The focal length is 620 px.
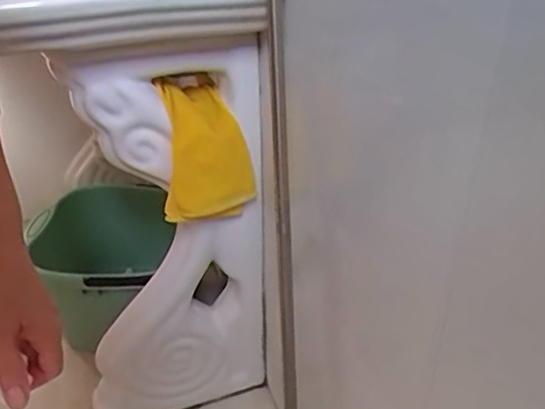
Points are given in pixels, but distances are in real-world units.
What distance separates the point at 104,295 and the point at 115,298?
0.022 m

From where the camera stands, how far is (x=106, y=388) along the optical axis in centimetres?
109.6

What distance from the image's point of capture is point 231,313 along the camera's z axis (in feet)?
3.626

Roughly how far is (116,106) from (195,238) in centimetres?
26.2

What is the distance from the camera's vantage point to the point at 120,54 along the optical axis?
0.764m

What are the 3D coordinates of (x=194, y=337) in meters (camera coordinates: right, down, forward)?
(-0.135, 0.230, 1.069)

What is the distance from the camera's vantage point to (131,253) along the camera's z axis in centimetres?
149.7

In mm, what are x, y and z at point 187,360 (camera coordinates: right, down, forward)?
(-150, 276, 1092)

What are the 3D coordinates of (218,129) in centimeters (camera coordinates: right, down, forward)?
(-7.4, -10.3, 85.1)

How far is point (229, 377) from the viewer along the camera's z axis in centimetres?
114.8

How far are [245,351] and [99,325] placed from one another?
0.292 metres

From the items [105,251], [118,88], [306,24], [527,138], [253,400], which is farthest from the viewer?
[105,251]

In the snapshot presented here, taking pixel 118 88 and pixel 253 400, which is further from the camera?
pixel 253 400

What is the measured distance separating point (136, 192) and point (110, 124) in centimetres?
67.4

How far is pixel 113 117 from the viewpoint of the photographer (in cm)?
81.7

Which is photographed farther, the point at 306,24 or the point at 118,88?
the point at 306,24

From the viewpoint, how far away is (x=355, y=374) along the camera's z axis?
830 millimetres

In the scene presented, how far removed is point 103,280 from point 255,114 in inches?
18.63

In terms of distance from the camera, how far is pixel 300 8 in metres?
0.925

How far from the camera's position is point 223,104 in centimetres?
88.6

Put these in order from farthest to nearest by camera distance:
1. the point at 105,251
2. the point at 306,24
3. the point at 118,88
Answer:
the point at 105,251
the point at 306,24
the point at 118,88

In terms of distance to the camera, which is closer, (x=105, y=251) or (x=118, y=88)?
(x=118, y=88)

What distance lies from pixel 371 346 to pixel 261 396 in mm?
439
